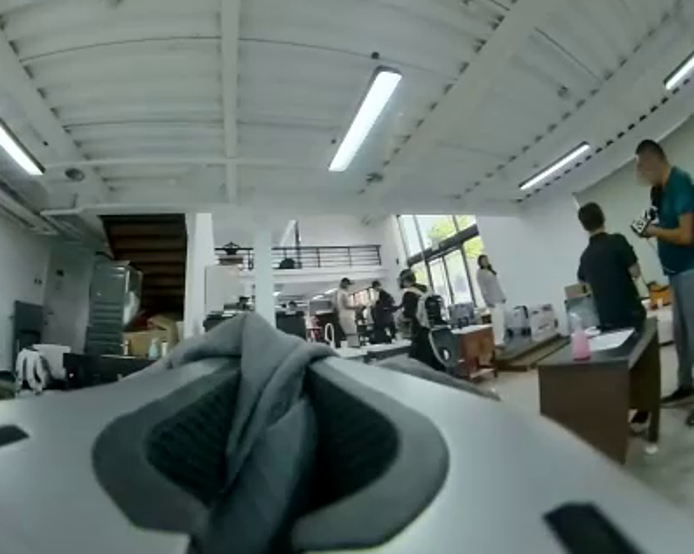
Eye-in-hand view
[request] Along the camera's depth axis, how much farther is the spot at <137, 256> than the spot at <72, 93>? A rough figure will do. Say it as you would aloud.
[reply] two hundred forty-four centimetres
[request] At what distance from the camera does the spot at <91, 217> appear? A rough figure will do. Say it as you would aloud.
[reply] two hundred sixty-seven centimetres
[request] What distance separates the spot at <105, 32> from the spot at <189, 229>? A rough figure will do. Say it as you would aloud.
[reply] two hundred seventy-one centimetres
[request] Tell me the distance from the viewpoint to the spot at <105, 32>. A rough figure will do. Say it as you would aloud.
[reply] seventy-eight centimetres
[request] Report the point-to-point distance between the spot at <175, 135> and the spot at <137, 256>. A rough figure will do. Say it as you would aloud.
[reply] two hundred sixty-two centimetres
